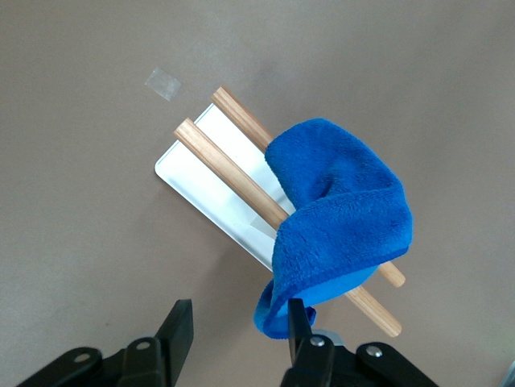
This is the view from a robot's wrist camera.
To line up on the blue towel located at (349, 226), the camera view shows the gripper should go up.
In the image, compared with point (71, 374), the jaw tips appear higher.
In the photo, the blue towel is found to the right of the gripper.
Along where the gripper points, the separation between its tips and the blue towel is 2.1 cm.
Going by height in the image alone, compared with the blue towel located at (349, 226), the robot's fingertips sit lower.
